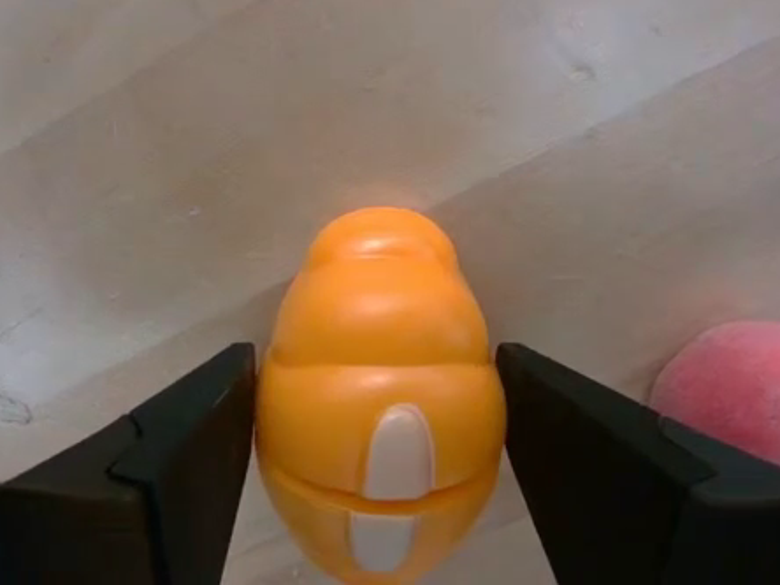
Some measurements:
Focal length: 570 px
Straight-line range from the fingertips to the orange toy fruit: 0.026 m.
